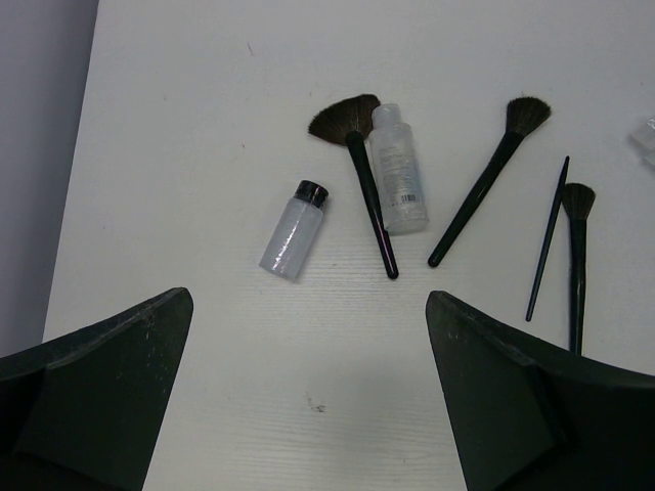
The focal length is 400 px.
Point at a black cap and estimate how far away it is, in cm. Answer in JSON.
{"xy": [312, 193], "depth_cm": 36.3}
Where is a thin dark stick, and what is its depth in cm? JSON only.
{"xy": [565, 168], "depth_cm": 36.9}
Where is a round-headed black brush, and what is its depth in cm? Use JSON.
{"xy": [578, 196], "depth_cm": 35.8}
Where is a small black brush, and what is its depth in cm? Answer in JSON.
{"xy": [526, 112], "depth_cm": 37.4}
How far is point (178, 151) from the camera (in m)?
0.42
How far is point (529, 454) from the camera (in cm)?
7.7
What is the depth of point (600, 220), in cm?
35.7
